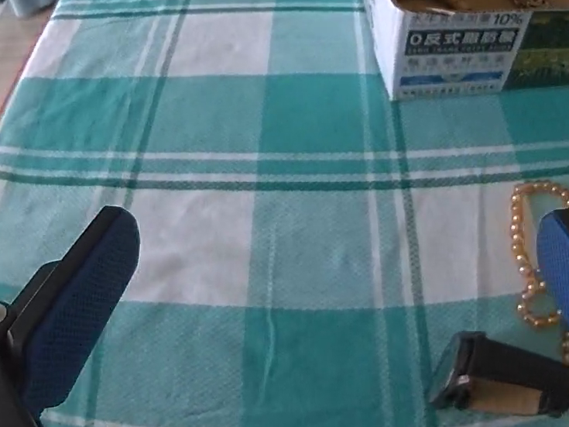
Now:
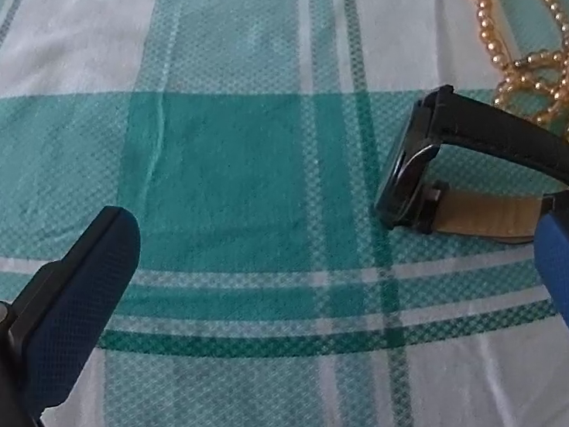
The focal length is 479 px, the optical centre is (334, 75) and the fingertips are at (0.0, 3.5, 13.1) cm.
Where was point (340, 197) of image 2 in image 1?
[403, 385]
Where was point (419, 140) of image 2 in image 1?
[461, 375]
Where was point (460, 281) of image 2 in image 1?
out of view
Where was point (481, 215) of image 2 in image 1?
[500, 399]
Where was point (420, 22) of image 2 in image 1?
[465, 239]
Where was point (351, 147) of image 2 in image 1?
[412, 349]
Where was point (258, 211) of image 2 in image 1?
[346, 397]
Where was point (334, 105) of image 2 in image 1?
[399, 316]
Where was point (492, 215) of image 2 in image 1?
[507, 399]
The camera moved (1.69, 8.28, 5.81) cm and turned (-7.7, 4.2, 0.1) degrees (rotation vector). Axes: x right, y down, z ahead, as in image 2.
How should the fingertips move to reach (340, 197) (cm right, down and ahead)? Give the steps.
Same point in image 1: (403, 385)
Lens distortion: too large to triangulate
Depth ≈ 16.1 cm
Right of the camera = (x - centre x) × depth / focal length = (340 - 334) × 16.1 / 479 = 0.2 cm
Down from the camera = (y - centre y) × depth / focal length = (197 - 75) × 16.1 / 479 = 4.1 cm
From the fingertips = (right, down, depth) - fingertips = (0.2, 4.1, 16.1) - (0.0, 3.5, 13.1) = (0.2, 0.6, 3.0) cm
If I closed now, would that point be between the fingertips? no
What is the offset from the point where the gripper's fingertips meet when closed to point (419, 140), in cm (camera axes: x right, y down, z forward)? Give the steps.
Same point in image 1: (461, 375)
Lens distortion: too large to triangulate
Depth ≈ 12.8 cm
Right of the camera = (x - centre x) × depth / focal length = (419 - 334) × 12.8 / 479 = 2.3 cm
Down from the camera = (y - centre y) × depth / focal length = (140 - 75) × 12.8 / 479 = 1.7 cm
From the fingertips = (right, down, depth) - fingertips = (2.3, 1.7, 12.8) - (0.0, 3.5, 13.1) = (2.3, -1.8, -0.3) cm
If I closed now, would that point be between the fingertips? maybe
